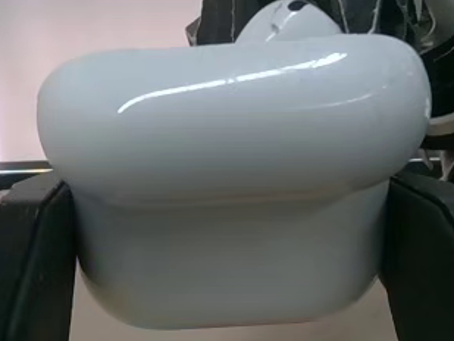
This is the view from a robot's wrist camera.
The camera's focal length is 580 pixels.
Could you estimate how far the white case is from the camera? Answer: 7.6 cm.
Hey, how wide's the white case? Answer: 4.9 cm.
